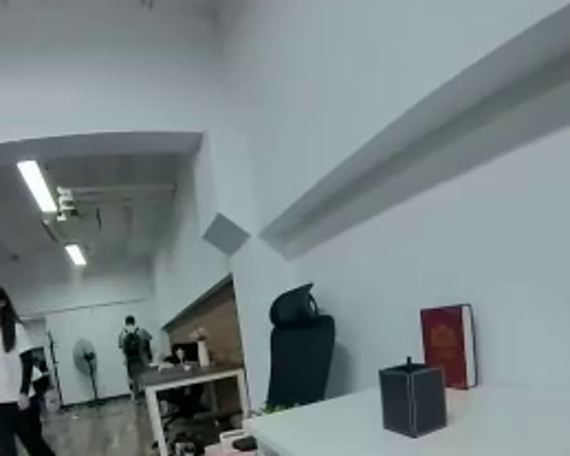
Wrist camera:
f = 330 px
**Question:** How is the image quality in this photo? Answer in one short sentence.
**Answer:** The image is somewhat soft and grainy, with dull, cool lighting.

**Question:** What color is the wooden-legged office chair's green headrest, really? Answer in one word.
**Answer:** Black

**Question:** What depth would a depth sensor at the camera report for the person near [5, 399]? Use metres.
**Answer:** 1.43

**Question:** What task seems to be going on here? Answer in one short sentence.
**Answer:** No clear task is visible, though the camera faces a white table with a dark box and a book on it.

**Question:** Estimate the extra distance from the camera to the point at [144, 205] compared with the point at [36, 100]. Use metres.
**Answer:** 3.01

